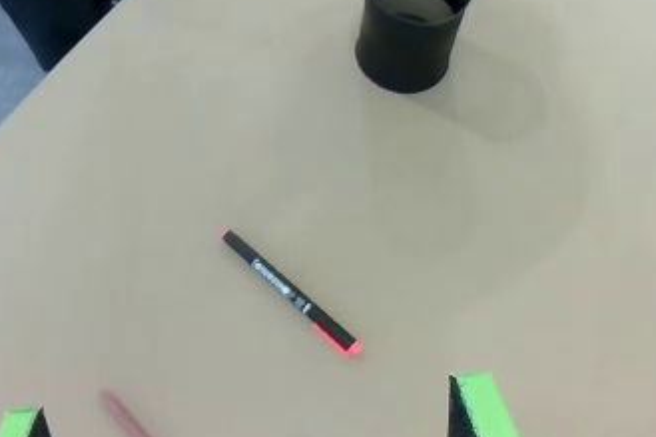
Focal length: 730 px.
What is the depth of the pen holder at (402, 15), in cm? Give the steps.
Real span ≈ 7.1 cm
Opposite edges: (364, 10), (457, 23)
Apparent span = √((457 − 364)² + (23 − 10)²) = 94 px
Distance from the camera = focal length × real span / apparent span = 730 × 7.1 / 94 = 55.1 cm
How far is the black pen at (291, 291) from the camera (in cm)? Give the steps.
Real span ≈ 13.6 cm
Opposite edges: (226, 229), (358, 355)
Apparent span = √((358 − 226)² + (355 − 229)²) = 182 px
Distance from the camera = focal length × real span / apparent span = 730 × 13.6 / 182 = 54.5 cm
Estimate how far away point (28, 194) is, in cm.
58.2
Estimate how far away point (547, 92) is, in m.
0.588
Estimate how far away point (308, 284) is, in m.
0.540
